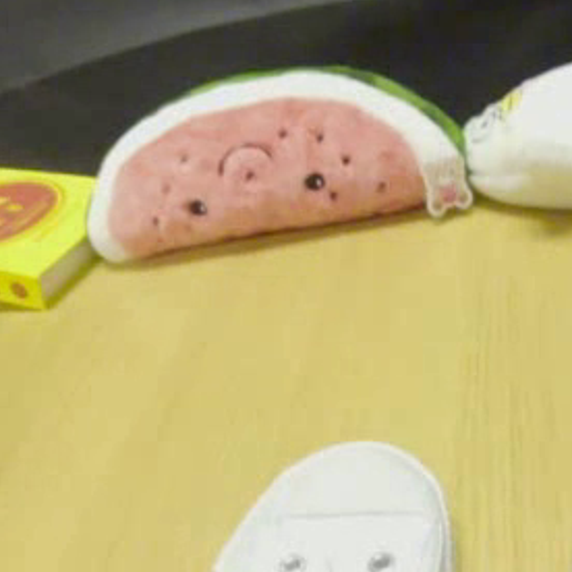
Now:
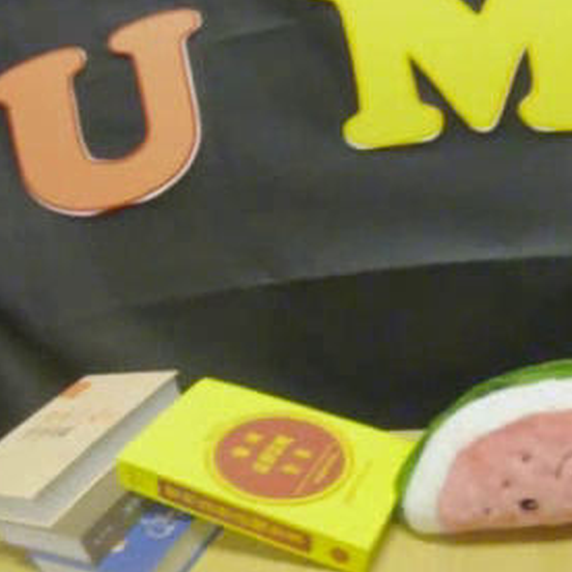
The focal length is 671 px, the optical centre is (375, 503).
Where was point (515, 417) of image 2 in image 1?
[178, 122]
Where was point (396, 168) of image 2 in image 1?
out of view
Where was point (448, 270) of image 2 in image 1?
[198, 35]
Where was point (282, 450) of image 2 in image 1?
out of view
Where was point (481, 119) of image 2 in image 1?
out of view
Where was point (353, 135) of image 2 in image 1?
out of view
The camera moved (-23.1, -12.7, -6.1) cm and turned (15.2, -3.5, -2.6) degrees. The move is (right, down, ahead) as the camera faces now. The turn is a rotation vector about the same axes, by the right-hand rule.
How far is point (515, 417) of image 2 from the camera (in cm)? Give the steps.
Same point in image 1: (178, 122)
Lens distortion: too large to triangulate
Depth ≈ 55.6 cm
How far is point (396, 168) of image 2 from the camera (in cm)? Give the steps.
Same point in image 1: out of view, so can't triangulate
Depth ≈ 71.5 cm
